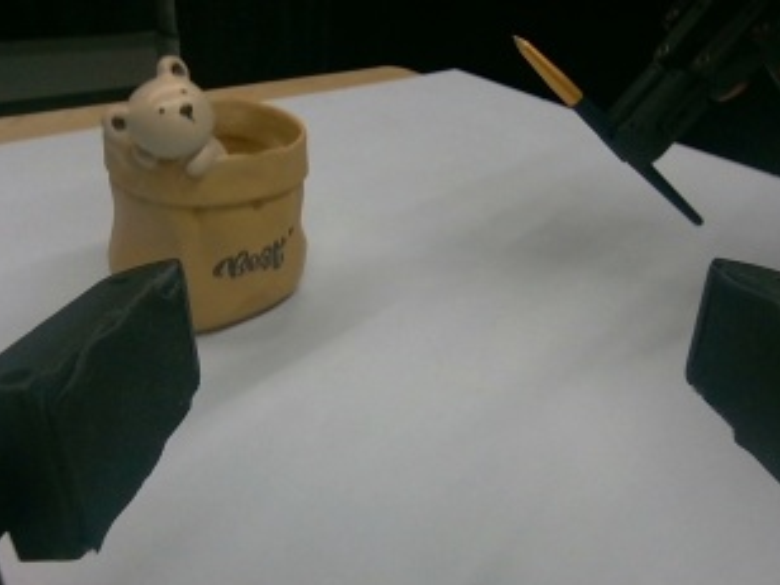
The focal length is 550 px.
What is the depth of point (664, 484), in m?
0.206
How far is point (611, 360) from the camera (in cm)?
26.3
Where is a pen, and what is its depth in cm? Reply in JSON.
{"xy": [603, 132], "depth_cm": 25.8}
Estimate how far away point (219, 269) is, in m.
0.220
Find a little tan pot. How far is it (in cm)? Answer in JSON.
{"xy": [216, 221], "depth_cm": 20.9}
